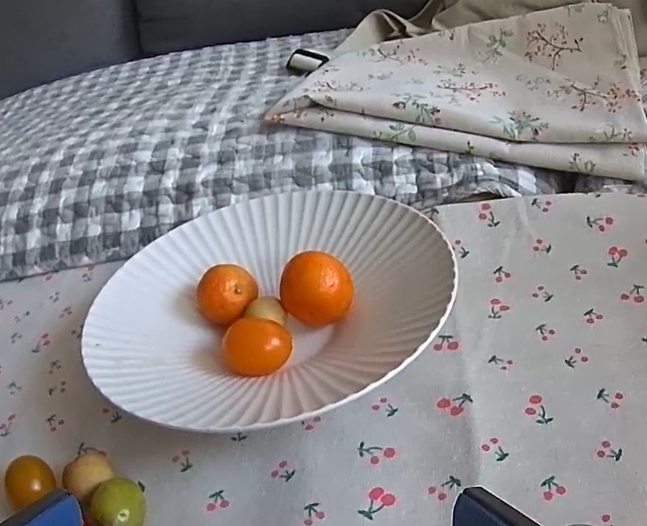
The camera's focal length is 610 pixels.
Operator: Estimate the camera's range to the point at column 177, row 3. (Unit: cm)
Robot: Depth: 88.5cm.
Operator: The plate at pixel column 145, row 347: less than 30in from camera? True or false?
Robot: true
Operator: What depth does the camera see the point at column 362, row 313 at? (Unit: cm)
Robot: I'd estimate 35.1cm.
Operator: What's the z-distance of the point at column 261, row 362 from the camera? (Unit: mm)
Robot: It's roughly 323mm from the lens.
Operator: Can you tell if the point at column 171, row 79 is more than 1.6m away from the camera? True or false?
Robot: false
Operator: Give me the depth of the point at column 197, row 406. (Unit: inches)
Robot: It's roughly 11.4in from the lens.
